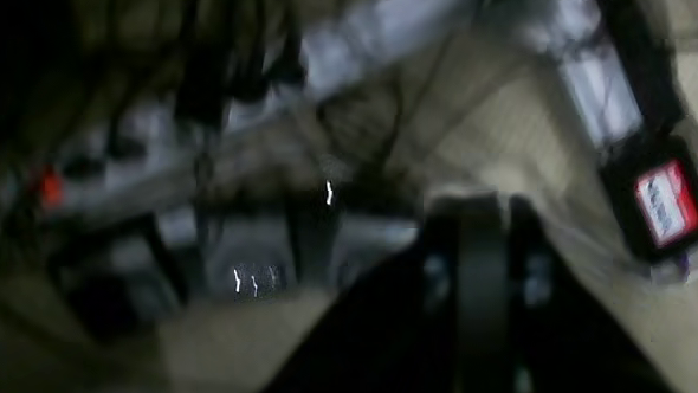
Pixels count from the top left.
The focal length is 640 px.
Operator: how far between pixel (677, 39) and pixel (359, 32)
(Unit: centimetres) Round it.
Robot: 39 centimetres
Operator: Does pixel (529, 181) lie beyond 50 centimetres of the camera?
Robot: Yes
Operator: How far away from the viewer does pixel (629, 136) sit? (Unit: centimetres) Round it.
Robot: 63 centimetres
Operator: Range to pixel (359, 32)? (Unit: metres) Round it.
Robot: 0.62 metres
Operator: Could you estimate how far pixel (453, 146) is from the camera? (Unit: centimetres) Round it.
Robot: 68 centimetres
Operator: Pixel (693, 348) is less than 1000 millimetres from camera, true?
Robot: Yes
